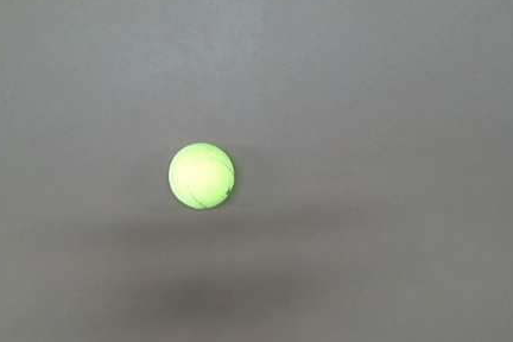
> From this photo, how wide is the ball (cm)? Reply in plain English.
Around 6.5 cm across.
